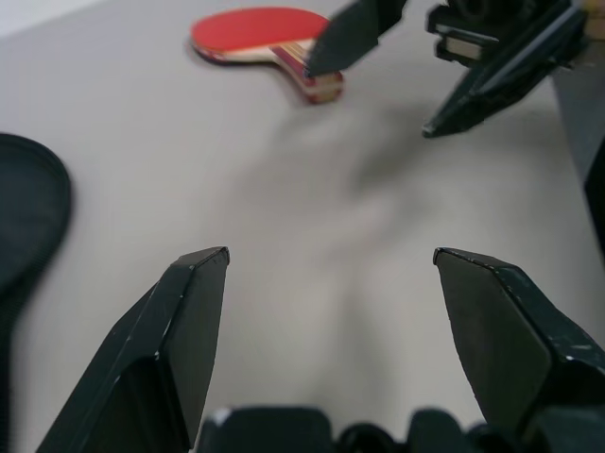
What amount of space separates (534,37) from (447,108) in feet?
0.141

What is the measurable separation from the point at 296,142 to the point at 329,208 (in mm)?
67

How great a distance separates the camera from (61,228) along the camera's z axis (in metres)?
0.207

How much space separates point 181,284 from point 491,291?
0.063 metres

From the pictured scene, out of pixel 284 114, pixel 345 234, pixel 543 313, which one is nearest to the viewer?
pixel 543 313

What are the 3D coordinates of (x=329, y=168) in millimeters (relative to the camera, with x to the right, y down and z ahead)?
(17, -39, 246)

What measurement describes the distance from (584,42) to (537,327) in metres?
0.141

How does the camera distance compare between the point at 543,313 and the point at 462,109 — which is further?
the point at 462,109

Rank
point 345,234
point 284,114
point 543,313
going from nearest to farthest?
point 543,313 < point 345,234 < point 284,114

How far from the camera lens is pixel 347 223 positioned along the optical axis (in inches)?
8.40

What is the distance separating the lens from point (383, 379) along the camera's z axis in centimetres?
14.8

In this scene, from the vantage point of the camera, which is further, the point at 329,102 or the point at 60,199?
the point at 329,102

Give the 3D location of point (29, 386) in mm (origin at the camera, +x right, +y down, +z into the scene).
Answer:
(-114, 67, 152)

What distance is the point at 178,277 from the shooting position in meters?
0.075

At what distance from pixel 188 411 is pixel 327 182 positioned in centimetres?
18.3

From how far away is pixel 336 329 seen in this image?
0.167m

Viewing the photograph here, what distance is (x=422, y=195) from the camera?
22.9cm

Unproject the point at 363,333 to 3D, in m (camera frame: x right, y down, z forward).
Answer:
(0.027, 0.047, 0.165)

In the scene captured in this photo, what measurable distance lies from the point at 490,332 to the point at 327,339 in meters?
0.097

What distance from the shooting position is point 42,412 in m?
0.146

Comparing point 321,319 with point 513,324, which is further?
point 321,319

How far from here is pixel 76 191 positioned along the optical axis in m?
0.232

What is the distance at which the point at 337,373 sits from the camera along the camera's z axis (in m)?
0.152
